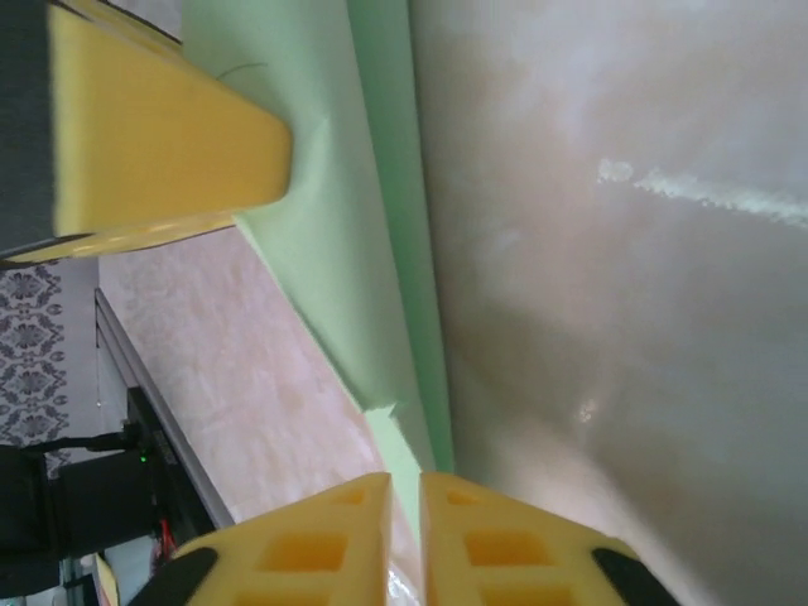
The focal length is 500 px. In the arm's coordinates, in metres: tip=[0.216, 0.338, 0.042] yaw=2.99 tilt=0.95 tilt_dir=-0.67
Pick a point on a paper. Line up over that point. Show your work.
Paper: pixel (284, 53)
Going straight down, the gripper lands at: (515, 458)
Offset right in the image ≈ -0.011 m
Offset up in the image ≈ 0.080 m
Image right, in the arm's axes = (cos(yaw), sin(yaw)) = (cos(2.99), sin(2.99)) = (-0.989, 0.151)
Image up, in the arm's axes = (-sin(yaw), cos(yaw)) = (-0.151, -0.989)
Move = offset right × image right + offset up × image up = -0.011 × (-0.989, 0.151) + 0.080 × (-0.151, -0.989) = (-0.001, -0.081) m
Target = tip + move = (0.216, 0.338) + (-0.001, -0.081) = (0.215, 0.257) m
Length of the move = √((-0.001)² + (-0.081)²) = 0.081 m
Lined up to begin with (within 0.02 m)? 0.081 ≥ 0.02, so no
